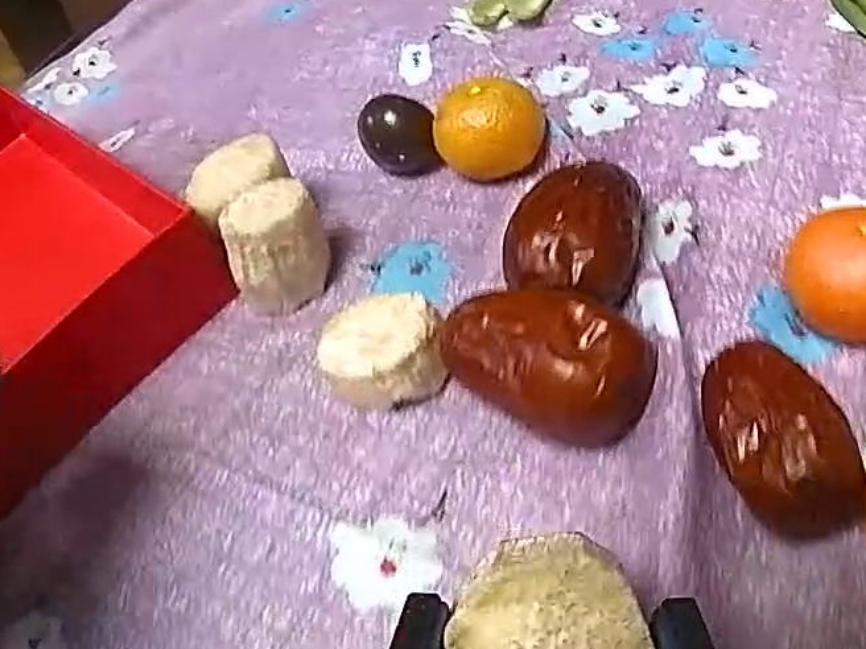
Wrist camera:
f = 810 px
If the arm must grab whichever item is horizontally nearer the right edge of the image, which does it take, the tangerine at pixel <491, 125> or the beige round chunk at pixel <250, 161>?

the tangerine

Is the x-value of the beige round chunk larger than that of the tangerine at pixel <491, 125> in the image?

no

